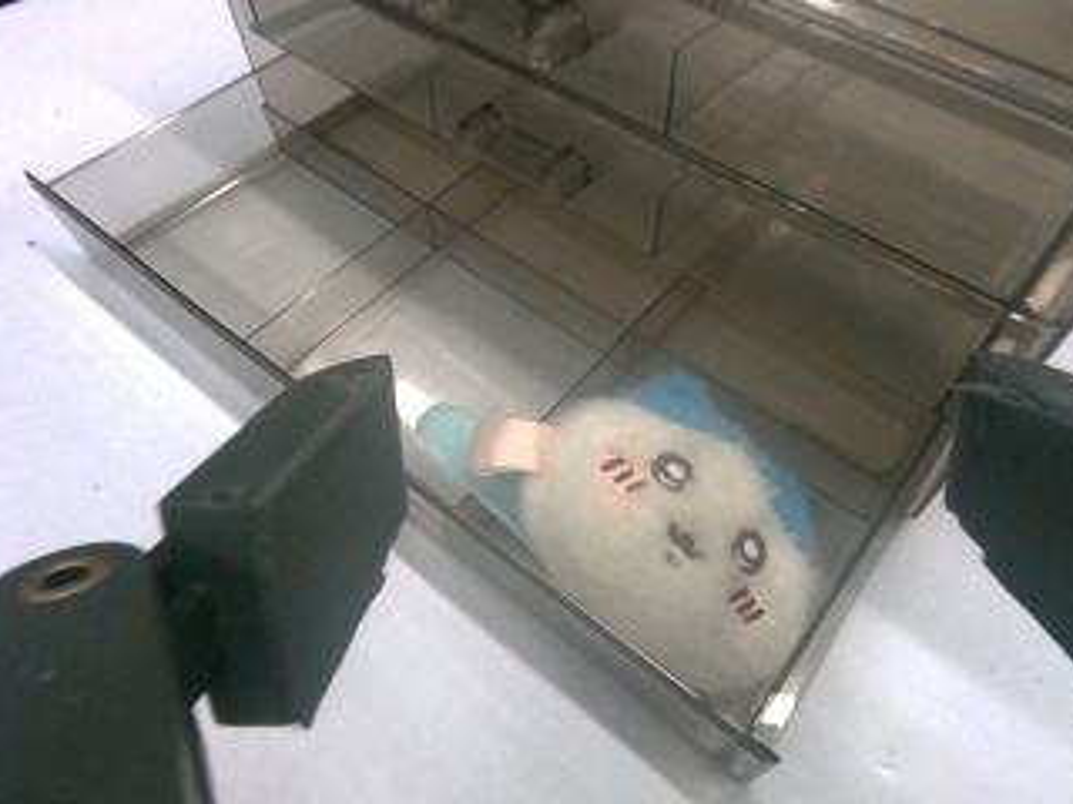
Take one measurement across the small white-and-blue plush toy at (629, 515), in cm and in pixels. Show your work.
Actual span ≈ 4.7 cm
Edge pixels: (557, 584), (728, 424)
Span in the image = √((728 - 557)² + (584 - 424)²) = 234 px
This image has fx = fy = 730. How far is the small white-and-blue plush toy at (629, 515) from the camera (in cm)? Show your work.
Depth = focal length × actual span / span in the image = 730 × 4.7 / 234 = 14.7 cm
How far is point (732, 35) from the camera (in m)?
0.122
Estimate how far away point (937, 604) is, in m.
0.166
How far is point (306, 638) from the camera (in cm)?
7.3
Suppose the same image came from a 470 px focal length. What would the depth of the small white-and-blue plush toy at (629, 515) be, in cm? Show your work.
Depth = focal length × actual span / span in the image = 470 × 4.7 / 234 = 9.4 cm
